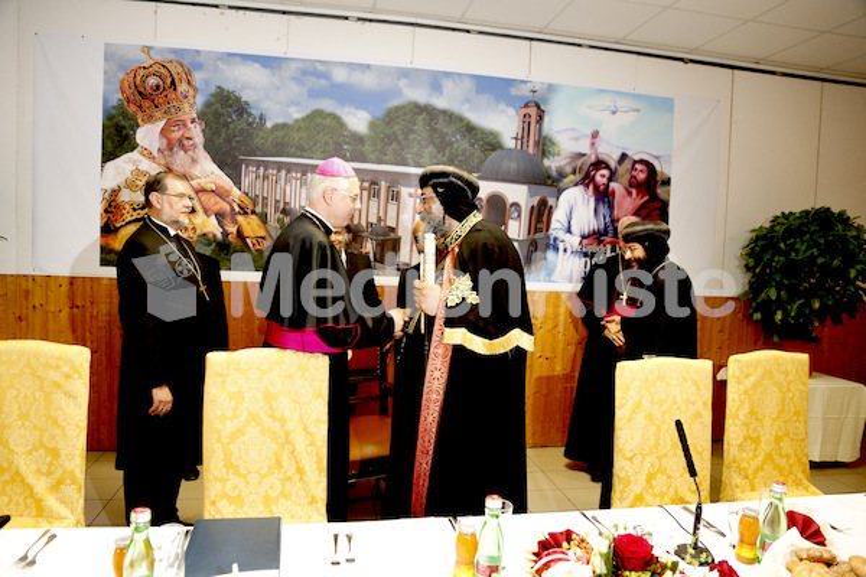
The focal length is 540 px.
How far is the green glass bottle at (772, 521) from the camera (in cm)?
138.3
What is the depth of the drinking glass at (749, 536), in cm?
138.4
